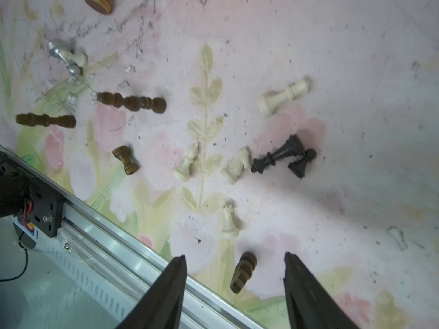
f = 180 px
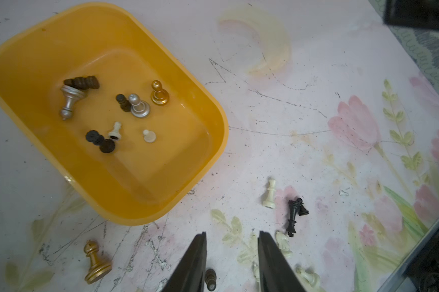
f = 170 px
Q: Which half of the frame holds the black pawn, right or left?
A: right
